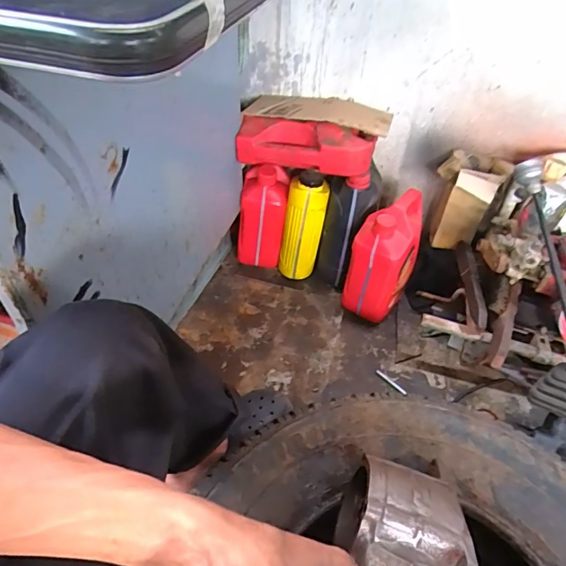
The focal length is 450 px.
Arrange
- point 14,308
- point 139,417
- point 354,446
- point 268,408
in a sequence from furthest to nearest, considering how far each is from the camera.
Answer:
1. point 268,408
2. point 354,446
3. point 14,308
4. point 139,417

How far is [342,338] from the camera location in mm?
1065

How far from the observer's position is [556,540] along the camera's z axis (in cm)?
62.0

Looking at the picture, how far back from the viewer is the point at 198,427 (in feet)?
2.02

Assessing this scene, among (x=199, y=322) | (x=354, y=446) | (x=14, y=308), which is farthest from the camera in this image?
(x=199, y=322)

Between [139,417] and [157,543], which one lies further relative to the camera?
[139,417]

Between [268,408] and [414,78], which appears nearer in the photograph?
[268,408]

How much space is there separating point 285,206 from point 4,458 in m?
0.86

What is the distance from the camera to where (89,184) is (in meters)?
0.54

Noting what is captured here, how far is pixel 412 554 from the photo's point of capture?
51.2cm

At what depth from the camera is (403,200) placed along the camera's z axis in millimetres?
969

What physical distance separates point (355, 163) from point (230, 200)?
0.29m

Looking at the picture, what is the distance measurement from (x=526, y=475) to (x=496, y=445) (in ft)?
0.18

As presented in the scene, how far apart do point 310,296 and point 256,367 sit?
261 millimetres

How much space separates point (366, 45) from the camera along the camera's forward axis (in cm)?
94.0

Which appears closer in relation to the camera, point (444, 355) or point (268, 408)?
point (268, 408)

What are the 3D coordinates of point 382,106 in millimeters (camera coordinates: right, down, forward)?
(223, -394, 1015)

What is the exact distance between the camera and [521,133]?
96.6 centimetres

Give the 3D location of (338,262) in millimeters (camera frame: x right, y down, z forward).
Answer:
(137, -51, 1124)

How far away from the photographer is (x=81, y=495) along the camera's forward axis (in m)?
0.28

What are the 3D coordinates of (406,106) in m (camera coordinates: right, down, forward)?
(0.272, -0.390, 1.000)

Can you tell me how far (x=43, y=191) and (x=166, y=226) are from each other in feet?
0.91

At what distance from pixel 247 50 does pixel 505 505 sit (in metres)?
0.99
